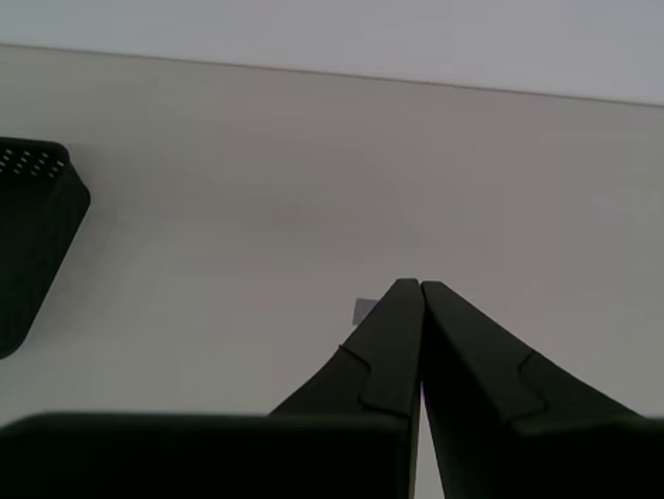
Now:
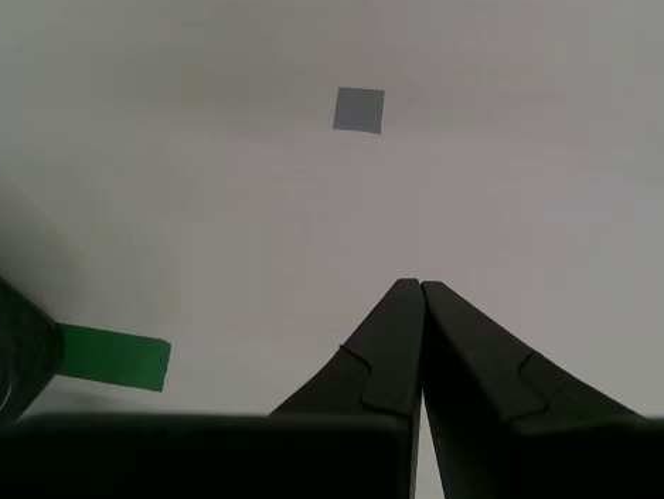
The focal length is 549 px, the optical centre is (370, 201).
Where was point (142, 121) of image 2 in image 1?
[223, 315]
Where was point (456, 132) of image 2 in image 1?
hidden
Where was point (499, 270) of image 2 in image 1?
hidden
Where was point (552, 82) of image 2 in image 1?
[493, 295]
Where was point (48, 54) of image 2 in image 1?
[164, 270]
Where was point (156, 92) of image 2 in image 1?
[234, 297]
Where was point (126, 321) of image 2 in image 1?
hidden
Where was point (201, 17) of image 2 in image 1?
[267, 250]
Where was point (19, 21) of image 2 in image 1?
[146, 249]
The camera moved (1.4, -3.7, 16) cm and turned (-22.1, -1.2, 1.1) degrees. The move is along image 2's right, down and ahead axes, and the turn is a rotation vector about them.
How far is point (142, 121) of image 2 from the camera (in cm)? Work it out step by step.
In image 1: (223, 315)
Lens distortion: small
Without the rotation = (223, 315) rotated by (22.1, 1.2, -1.1) degrees = (236, 103)
Disparity in x = 236 - 142 = 94 px
Pixels from centre = 236 - 370 = -134 px
Depth = (focal length * move right - pixels from centre * move ahead) / disparity = (549 * 1.4 - (-134) * 16) / 94 = (768.6 - (-2144)) / 94 = 2912.6 / 94 = 31.0 cm
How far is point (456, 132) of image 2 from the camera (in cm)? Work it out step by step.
In image 1: hidden, so can't triangulate
Estimated depth ~ 29.7 cm
